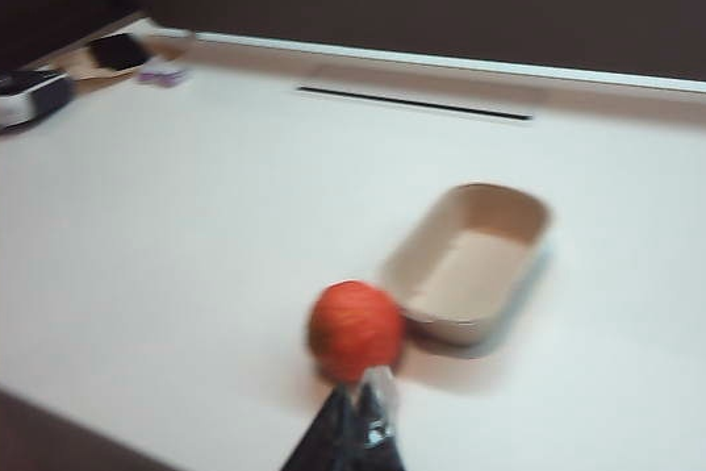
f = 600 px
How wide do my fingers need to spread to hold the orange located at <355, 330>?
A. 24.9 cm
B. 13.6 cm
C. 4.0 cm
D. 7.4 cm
D. 7.4 cm
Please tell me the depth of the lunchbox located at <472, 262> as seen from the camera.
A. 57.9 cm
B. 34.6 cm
A. 57.9 cm
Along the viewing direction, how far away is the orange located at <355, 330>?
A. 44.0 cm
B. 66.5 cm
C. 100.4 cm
A. 44.0 cm
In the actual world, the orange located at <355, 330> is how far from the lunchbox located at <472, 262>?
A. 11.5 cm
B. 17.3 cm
B. 17.3 cm
